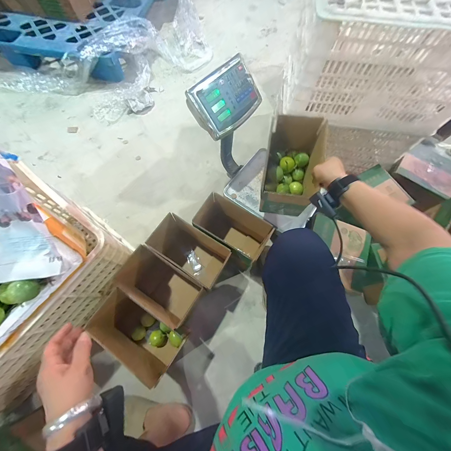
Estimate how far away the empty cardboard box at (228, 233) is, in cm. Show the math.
Endpoints: (202, 204), (263, 249)
Actual size ≈ 27.9 cm
Apparent size = √((263 − 202)² + (249 − 204)²) = 76 px
Focal length ≈ 200 px
Distance = focal length × actual size ÷ apparent size = 200 × 27.9 ÷ 76 = 73.4 cm
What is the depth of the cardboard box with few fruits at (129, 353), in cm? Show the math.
Endpoints: (99, 308), (167, 369)
Actual size ≈ 28.3 cm
Apparent size = √((167 − 99)² + (369 − 308)²) = 91 px
Distance = focal length × actual size ÷ apparent size = 200 × 28.3 ÷ 91 = 62.2 cm
